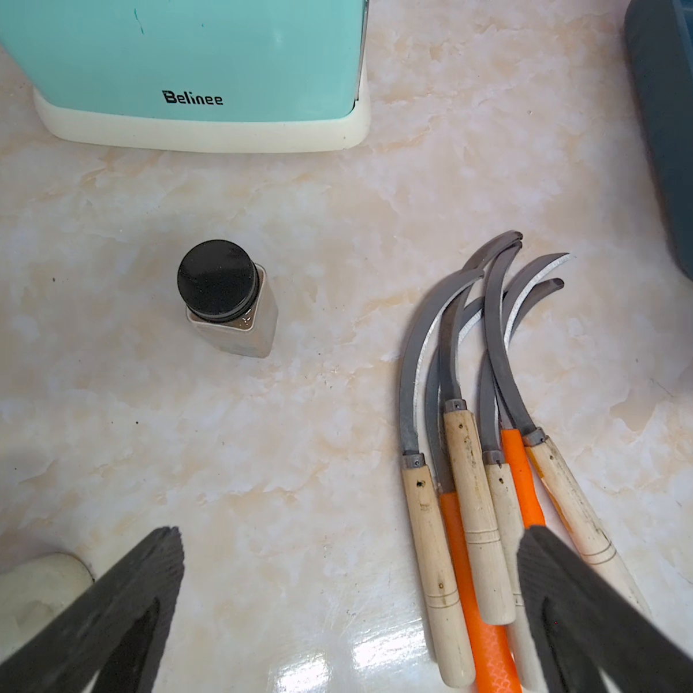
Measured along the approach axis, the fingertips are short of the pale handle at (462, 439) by 15 cm.
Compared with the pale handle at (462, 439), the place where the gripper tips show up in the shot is lower.
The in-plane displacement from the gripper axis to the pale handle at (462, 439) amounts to 8 cm right and 10 cm down.
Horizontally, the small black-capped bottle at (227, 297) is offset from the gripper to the left.
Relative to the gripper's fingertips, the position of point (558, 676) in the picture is lower.
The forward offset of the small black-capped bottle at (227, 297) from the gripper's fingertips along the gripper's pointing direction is 13 cm.
